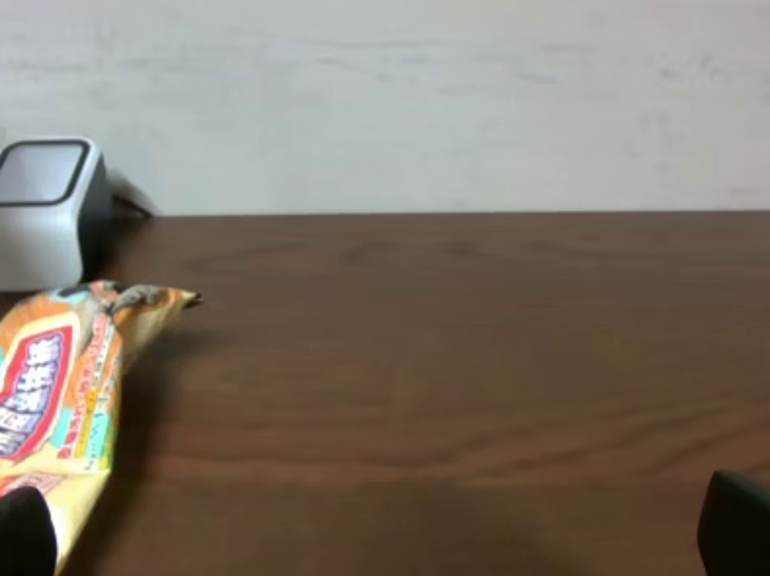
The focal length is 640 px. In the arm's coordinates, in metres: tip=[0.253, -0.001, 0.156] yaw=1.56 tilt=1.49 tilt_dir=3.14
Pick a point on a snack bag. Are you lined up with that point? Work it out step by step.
Snack bag: pixel (14, 430)
Going straight down, the gripper lands: below the image
Offset right in the image ≈ -0.173 m
Offset up in the image ≈ 0.169 m
Image right, in the arm's axes = (cos(yaw), sin(yaw)) = (cos(1.56), sin(1.56)) = (0.011, 1.000)
Image up, in the arm's axes = (-sin(yaw), cos(yaw)) = (-1.000, 0.011)
Move = offset right · image right + offset up · image up = -0.173 · (0.011, 1.000) + 0.169 · (-1.000, 0.011) = (-0.171, -0.171) m
Goal = tip + move = (0.253, -0.001) + (-0.171, -0.171) = (0.082, -0.172) m
Length of the move = √((-0.171)² + (-0.171)²) = 0.242 m
Lined up (within 0.02 m)? 0.242 ≥ 0.02, so no
